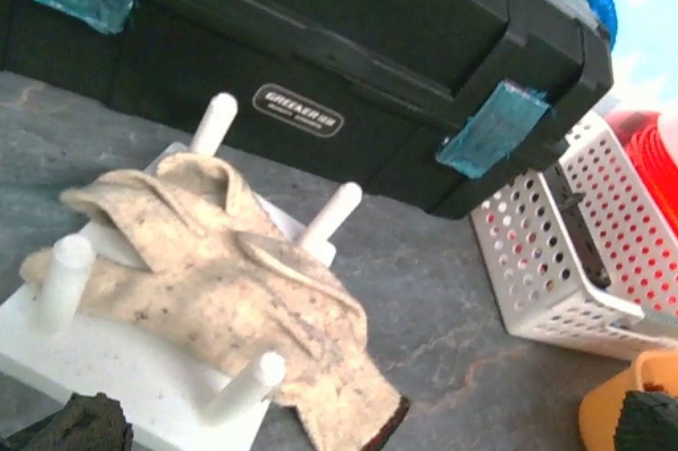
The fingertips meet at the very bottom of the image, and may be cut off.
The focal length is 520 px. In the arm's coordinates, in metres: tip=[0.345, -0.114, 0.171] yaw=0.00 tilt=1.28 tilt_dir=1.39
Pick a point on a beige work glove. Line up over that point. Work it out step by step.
Beige work glove: pixel (229, 290)
Going straight down, the gripper lands: below the image
Gap right in the image ≈ -0.011 m
Gap up in the image ≈ 0.132 m
Image right, in the arm's axes = (cos(yaw), sin(yaw)) = (cos(0.00), sin(0.00)) = (1.000, 0.000)
Image up, in the arm's axes = (-sin(yaw), cos(yaw)) = (0.000, 1.000)
Move = gap right × image right + gap up × image up = -0.011 × (1.000, 0.000) + 0.132 × (0.000, 1.000) = (-0.011, 0.132) m
Target = tip + move = (0.345, -0.114) + (-0.011, 0.132) = (0.334, 0.018) m
Distance to move = √((-0.011)² + 0.132²) = 0.132 m
Lined up already (within 0.02 m)? 0.132 ≥ 0.02, so no
